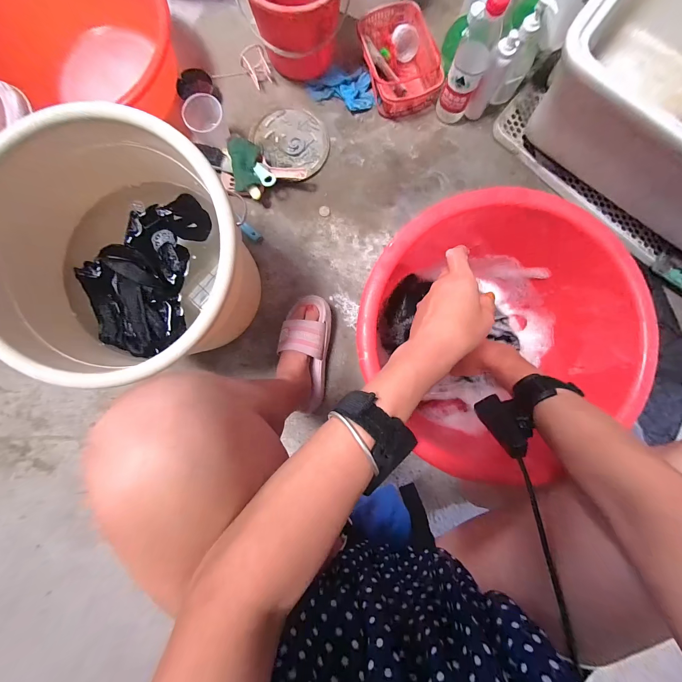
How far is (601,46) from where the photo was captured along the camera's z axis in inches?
23.91

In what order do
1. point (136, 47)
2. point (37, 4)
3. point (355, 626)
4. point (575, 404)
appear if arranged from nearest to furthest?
point (355, 626) < point (575, 404) < point (37, 4) < point (136, 47)

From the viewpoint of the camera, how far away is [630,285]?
0.34m

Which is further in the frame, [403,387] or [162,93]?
[162,93]

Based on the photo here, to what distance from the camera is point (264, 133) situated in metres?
0.64

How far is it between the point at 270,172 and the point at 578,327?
61.1cm

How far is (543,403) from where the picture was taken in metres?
0.31

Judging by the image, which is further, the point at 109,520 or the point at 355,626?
the point at 355,626

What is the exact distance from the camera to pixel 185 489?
16.5 centimetres

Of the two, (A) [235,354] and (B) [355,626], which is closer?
(B) [355,626]

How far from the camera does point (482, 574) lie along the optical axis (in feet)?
1.05

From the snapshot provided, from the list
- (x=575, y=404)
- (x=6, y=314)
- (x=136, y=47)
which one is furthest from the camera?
(x=136, y=47)

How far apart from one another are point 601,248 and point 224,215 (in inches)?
17.82

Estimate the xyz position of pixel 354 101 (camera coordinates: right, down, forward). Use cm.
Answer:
(3.0, -51.9, 62.3)

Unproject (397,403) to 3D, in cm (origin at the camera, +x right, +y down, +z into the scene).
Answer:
(4.3, 4.8, 21.9)

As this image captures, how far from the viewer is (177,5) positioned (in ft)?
2.06

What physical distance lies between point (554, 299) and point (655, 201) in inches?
13.50

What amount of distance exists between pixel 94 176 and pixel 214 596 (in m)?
0.55

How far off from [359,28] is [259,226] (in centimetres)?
46.0

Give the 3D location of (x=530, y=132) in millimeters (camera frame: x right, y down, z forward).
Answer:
(393, -432, 596)

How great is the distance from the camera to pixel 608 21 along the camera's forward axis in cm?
57.1

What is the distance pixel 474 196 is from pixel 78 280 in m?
0.59

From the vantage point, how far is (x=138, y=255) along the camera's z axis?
17.36 inches
